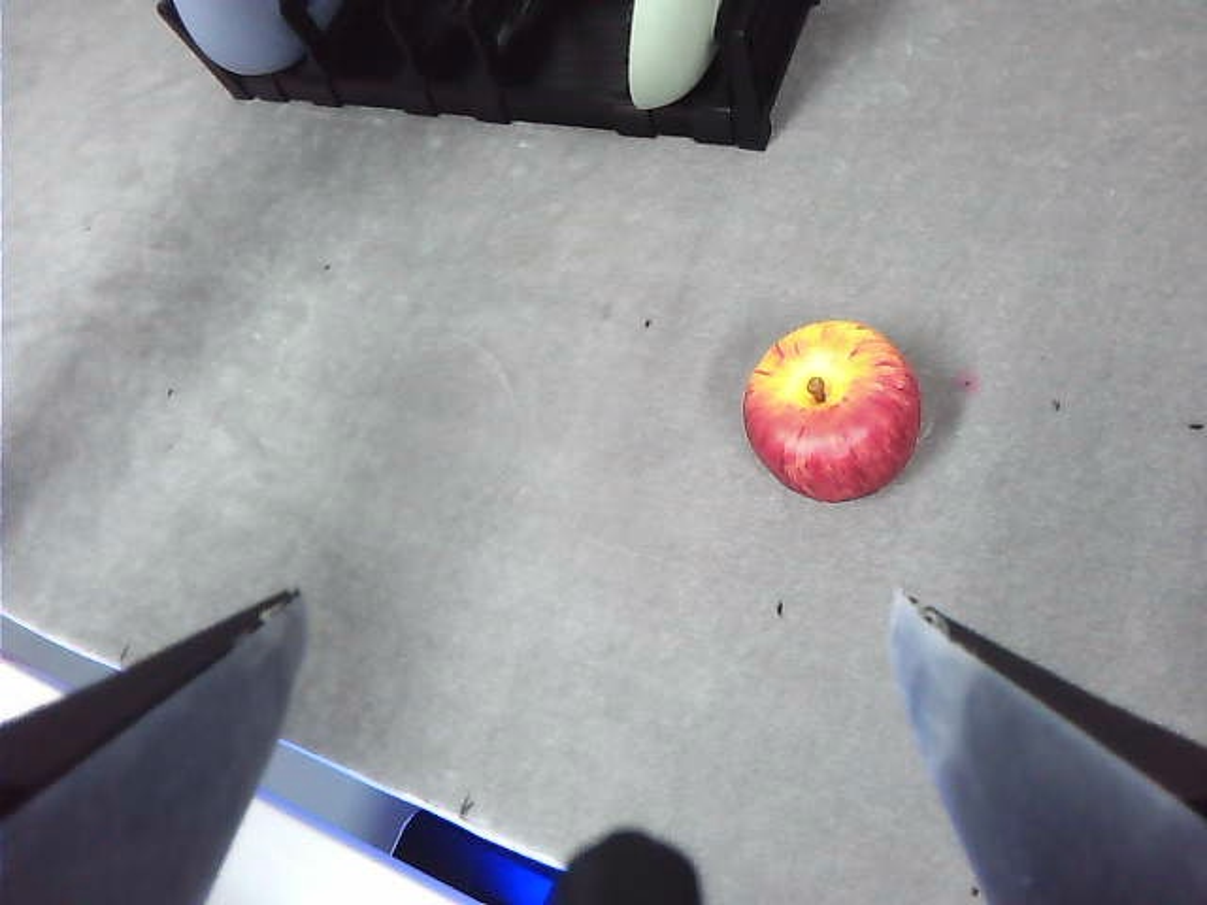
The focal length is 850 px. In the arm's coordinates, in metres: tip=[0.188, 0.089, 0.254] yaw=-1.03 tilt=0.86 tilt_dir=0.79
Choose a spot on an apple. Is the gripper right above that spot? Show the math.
Apple: pixel (832, 406)
Where the gripper would land: (775, 774)
Offset right in the picture ≈ 0.039 m
Offset up in the picture ≈ 0.128 m
Picture right, in the arm's axes = (cos(yaw), sin(yaw)) = (cos(-1.03), sin(-1.03)) = (0.515, -0.857)
Picture up, in the arm's axes = (-sin(yaw), cos(yaw)) = (0.857, 0.515)
Move = offset right · picture right + offset up · picture up = 0.039 · (0.515, -0.857) + 0.128 · (0.857, 0.515) = (0.130, 0.032) m
Goal = tip + move = (0.188, 0.089) + (0.130, 0.032) = (0.318, 0.121) m
Distance to move = √(0.130² + 0.032²) = 0.134 m
Lined up (within 0.02 m)? 0.134 ≥ 0.02, so no
